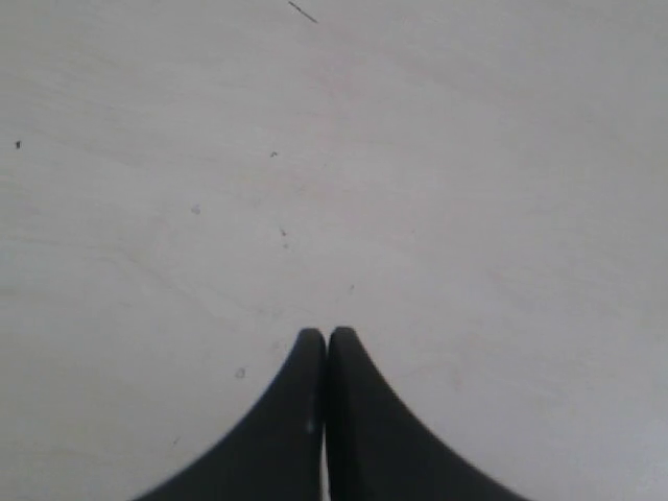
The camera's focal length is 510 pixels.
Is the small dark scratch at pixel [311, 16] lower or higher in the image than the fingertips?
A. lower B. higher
B
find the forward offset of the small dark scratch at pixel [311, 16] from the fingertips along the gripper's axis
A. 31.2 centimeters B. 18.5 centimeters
B
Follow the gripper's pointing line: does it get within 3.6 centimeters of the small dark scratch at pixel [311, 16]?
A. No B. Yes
A
